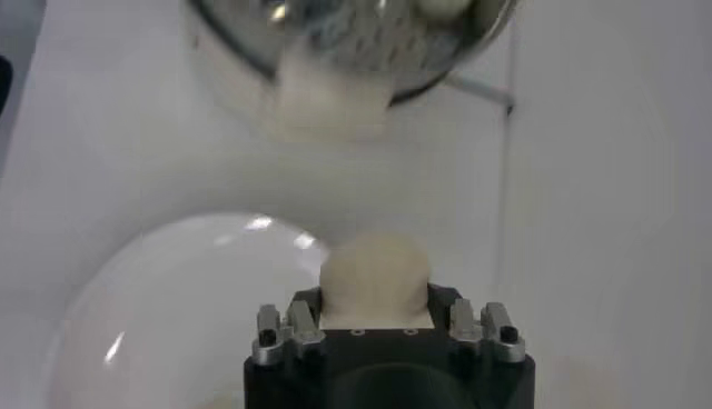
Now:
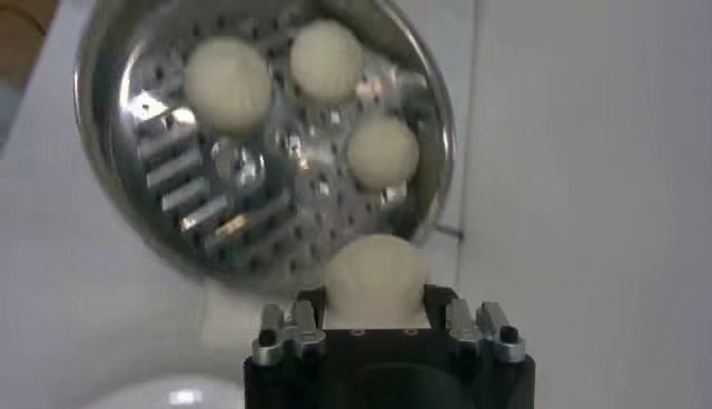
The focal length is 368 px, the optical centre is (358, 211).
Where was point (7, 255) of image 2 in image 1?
[66, 92]
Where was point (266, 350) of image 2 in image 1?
on the gripper
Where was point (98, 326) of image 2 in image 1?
[157, 168]
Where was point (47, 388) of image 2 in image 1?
[116, 221]
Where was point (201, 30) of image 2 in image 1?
out of view
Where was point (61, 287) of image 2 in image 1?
[120, 128]
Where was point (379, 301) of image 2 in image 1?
moved
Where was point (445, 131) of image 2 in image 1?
out of view
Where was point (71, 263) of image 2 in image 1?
[127, 106]
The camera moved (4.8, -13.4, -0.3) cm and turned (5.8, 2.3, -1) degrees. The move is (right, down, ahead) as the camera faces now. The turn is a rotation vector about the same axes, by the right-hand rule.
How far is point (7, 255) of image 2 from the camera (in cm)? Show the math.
Match in image 1: (66, 92)
Lens distortion: small
Corrected for the turn = (66, 92) rotated by (-5.8, -2.3, 1) degrees = (52, 124)
Shift in y = 124 - 255 = -131 px
Pixels from centre = 124 - 211 = -87 px
Depth = (focal length * move down - pixels from centre * move ahead) / shift = (368 * (-13.4) - (-87) * (-0.3)) / (-131) = (-4931.2 - 26.1) / (-131) = -4957.3 / (-131) = 37.8 cm
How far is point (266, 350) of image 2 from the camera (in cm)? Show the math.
Match in image 1: it moves with the camera, so can't triangulate
Depth: about 14.3 cm
